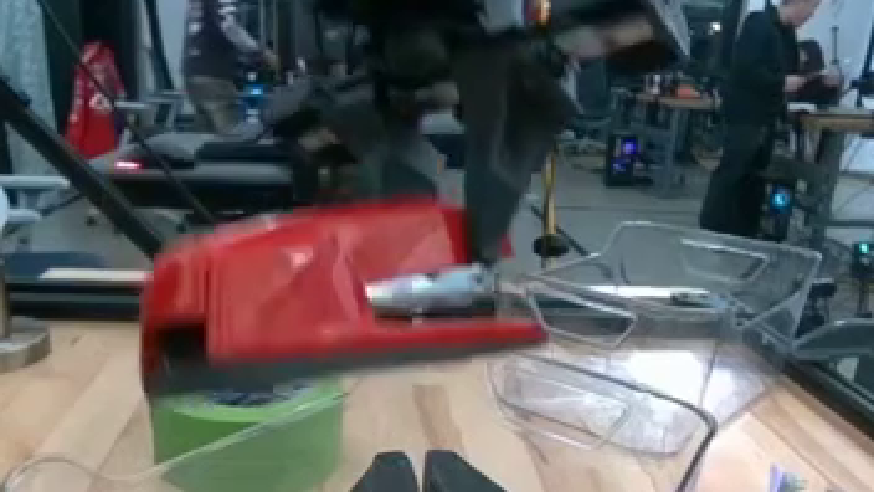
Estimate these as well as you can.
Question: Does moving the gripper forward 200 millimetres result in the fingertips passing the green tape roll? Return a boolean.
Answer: False

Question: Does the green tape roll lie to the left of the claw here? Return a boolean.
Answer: True

